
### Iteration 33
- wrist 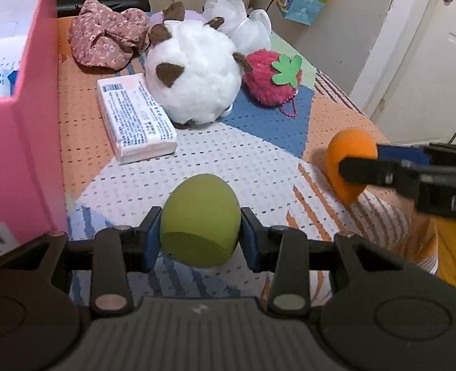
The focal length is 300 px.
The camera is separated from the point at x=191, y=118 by 21.7cm.
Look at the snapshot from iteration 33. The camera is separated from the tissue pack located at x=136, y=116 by 19.5cm.

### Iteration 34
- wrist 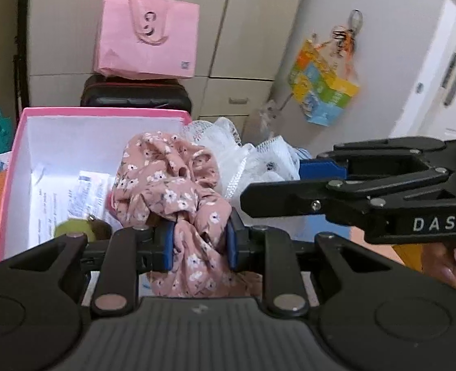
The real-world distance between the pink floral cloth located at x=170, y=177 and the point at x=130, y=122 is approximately 23.0cm.
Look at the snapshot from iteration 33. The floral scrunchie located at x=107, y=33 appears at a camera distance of 24.9cm.
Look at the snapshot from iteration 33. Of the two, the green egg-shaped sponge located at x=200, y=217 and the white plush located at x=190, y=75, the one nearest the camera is the green egg-shaped sponge.
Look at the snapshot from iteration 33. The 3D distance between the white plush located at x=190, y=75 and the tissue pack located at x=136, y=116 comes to 4.7cm.
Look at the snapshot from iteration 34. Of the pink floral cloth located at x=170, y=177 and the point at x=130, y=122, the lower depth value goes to the pink floral cloth located at x=170, y=177.
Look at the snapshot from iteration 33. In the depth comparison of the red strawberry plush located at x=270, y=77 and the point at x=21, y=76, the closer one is the point at x=21, y=76.
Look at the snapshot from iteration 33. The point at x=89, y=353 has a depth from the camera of 4.5cm.
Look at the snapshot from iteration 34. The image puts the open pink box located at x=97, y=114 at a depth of 32.2cm.
